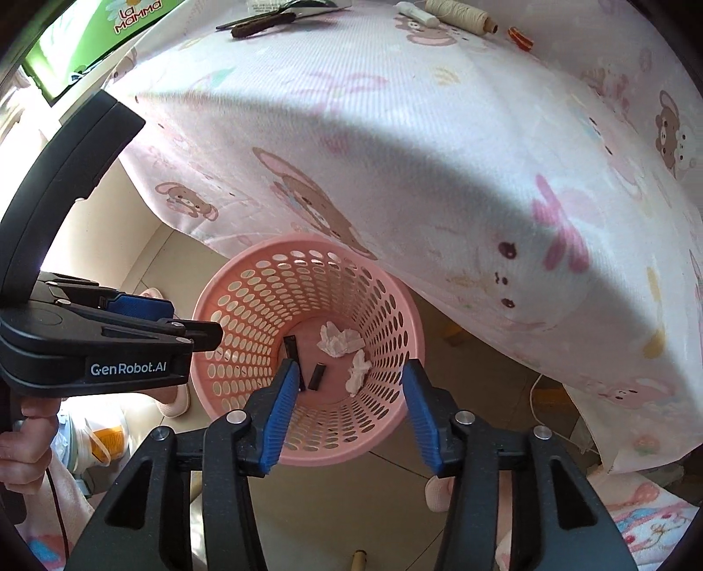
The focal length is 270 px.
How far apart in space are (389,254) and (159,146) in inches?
9.47

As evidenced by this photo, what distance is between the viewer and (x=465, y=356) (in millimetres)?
442

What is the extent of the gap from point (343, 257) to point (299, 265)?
0.210ft

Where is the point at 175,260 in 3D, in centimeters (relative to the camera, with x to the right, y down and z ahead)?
(-40.2, -8.1, 52.1)

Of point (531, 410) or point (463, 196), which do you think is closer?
point (463, 196)

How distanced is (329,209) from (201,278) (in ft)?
1.639

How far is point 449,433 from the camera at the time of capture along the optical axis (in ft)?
0.233

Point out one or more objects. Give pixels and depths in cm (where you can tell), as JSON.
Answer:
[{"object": "pink cartoon-print tablecloth", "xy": [439, 153], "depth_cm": 6.0}, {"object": "long black stick", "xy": [291, 346], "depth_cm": 46.3}, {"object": "green box", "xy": [96, 34]}, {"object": "pink perforated basket", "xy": [387, 307], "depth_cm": 31.4}, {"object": "thread spool", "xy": [462, 16]}]

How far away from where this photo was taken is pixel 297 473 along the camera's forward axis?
0.399 m

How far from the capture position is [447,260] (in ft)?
0.314

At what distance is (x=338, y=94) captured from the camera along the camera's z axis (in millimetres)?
67

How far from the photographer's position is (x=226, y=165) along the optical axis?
0.135 m

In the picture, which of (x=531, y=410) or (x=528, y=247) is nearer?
(x=528, y=247)

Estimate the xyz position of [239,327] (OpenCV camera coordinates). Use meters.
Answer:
(-0.150, 0.042, 0.340)

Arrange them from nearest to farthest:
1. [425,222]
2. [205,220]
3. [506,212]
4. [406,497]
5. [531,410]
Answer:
[506,212], [425,222], [205,220], [406,497], [531,410]

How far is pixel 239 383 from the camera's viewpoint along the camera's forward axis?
315 mm

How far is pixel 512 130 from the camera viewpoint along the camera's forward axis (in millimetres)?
65

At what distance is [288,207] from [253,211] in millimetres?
177
